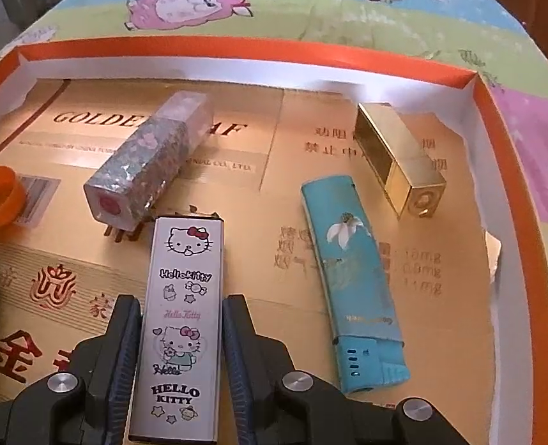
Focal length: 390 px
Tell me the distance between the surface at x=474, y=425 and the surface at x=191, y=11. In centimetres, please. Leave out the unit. 35.1
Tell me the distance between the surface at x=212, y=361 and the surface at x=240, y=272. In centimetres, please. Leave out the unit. 4.1
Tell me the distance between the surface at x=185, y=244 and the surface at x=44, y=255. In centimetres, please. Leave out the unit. 6.6
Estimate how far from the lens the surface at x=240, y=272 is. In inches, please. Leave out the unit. 5.6
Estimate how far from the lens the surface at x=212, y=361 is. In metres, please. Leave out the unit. 0.109
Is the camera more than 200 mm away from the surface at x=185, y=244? No
